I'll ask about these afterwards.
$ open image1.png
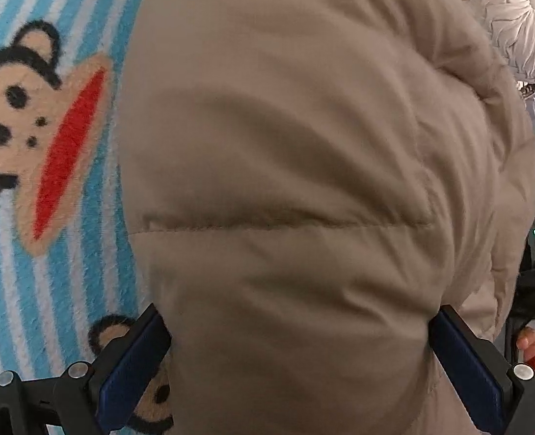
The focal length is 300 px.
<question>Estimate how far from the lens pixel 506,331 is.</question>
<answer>21.8 centimeters</answer>
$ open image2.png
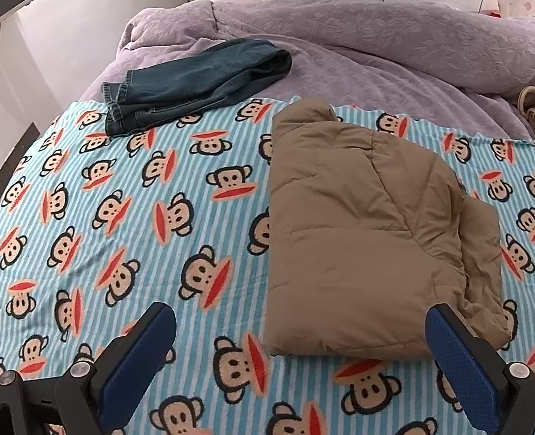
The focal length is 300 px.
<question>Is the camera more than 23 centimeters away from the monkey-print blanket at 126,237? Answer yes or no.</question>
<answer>yes</answer>
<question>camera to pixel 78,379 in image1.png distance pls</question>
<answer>5.9 centimeters</answer>
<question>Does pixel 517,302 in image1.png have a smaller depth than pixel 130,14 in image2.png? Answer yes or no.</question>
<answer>yes</answer>
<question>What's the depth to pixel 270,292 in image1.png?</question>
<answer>6.7 centimeters</answer>
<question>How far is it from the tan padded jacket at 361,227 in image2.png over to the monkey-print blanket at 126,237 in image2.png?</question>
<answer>34.9 centimeters</answer>
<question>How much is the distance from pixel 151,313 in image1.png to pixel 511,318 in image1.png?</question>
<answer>30.9 centimeters</answer>
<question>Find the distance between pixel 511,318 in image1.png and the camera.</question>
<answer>21.5 centimeters</answer>
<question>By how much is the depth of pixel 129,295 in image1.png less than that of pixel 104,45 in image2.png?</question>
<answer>144.1 centimeters</answer>
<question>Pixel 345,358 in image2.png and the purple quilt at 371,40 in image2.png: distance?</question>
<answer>77.1 centimeters</answer>
